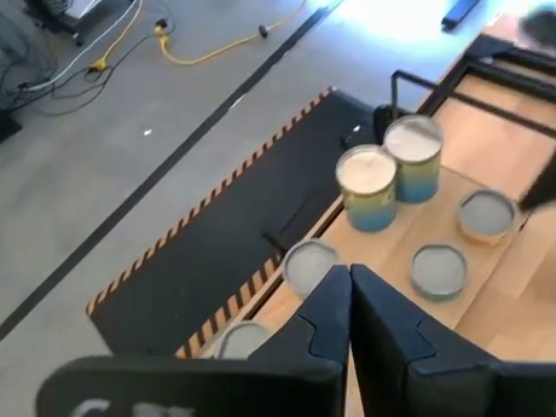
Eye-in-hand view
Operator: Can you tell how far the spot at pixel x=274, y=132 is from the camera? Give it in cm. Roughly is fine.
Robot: 191 cm
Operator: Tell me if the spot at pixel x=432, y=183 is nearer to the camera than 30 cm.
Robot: No
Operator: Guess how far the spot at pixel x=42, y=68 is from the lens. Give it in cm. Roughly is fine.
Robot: 273 cm
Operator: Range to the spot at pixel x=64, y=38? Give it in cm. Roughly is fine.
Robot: 291 cm
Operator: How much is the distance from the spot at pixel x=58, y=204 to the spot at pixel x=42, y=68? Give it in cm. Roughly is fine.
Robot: 122 cm
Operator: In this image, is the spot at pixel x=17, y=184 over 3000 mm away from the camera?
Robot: No
